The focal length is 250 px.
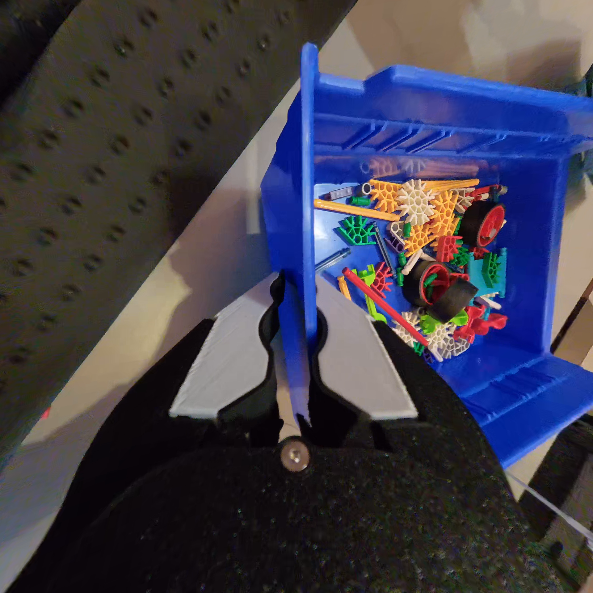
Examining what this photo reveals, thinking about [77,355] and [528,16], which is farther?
[528,16]

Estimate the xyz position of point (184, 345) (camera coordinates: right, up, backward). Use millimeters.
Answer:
(-37, -16, -83)

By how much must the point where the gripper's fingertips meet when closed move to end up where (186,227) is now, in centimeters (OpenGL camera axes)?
(-7.9, 3.4, -2.4)

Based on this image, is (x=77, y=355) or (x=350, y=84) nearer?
(x=350, y=84)

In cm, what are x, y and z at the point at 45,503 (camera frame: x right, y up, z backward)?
(-17.7, -14.6, -17.5)

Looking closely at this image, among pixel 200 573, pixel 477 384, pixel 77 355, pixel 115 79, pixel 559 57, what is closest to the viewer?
pixel 200 573

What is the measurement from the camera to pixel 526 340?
0.885 ft

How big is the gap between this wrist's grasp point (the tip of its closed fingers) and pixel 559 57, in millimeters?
408

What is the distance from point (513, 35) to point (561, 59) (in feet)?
0.285

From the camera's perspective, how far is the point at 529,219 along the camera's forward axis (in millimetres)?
247

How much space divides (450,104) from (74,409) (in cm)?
28.1

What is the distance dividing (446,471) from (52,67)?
230mm

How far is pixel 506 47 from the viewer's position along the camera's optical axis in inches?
9.86

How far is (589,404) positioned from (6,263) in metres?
0.404

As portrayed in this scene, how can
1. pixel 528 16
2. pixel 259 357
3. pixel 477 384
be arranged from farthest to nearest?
1. pixel 528 16
2. pixel 477 384
3. pixel 259 357

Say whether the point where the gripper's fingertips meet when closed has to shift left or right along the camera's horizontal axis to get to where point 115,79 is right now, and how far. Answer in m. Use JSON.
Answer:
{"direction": "left", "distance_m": 0.098}

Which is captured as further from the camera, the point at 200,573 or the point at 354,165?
the point at 354,165

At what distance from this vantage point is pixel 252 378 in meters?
0.072

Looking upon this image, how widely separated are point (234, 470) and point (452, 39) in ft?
1.171

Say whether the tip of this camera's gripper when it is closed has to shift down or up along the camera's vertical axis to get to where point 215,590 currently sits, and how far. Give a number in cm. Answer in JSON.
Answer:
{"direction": "down", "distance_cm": 5.9}

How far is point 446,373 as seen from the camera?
25.0cm

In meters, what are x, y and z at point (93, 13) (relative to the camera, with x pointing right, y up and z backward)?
(-0.104, 0.145, -0.127)

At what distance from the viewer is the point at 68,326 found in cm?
14.8

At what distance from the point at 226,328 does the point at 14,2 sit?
186 mm

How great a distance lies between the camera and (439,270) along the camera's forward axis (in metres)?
0.223

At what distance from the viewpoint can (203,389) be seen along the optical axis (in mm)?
69

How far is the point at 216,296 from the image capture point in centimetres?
19.3
